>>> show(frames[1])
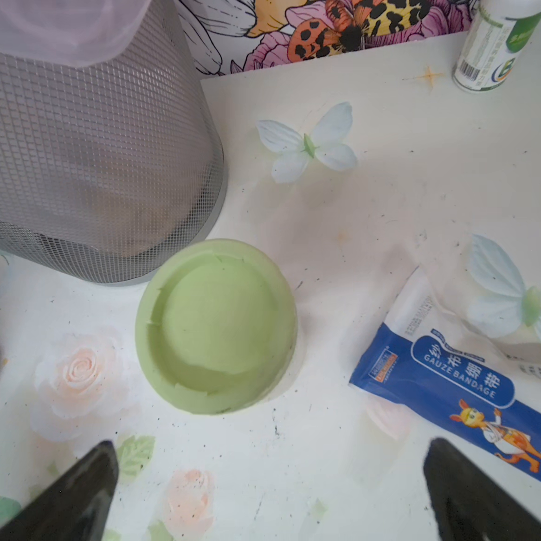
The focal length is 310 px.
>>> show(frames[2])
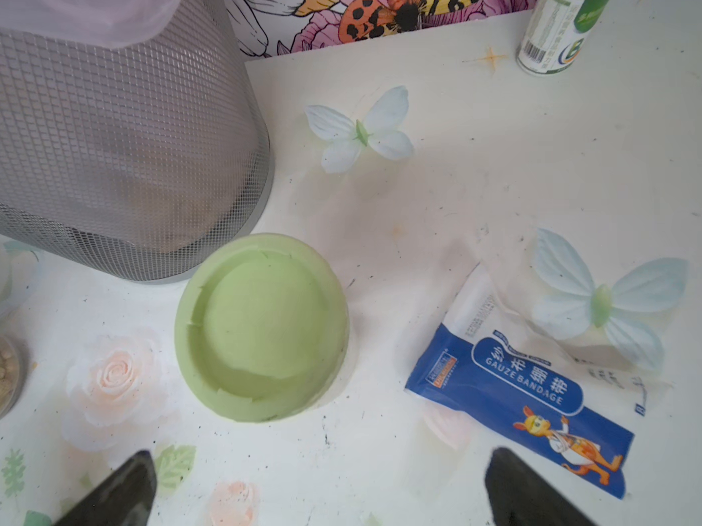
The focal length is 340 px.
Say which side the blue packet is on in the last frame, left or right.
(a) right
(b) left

a

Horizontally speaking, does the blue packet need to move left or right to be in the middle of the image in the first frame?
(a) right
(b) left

b

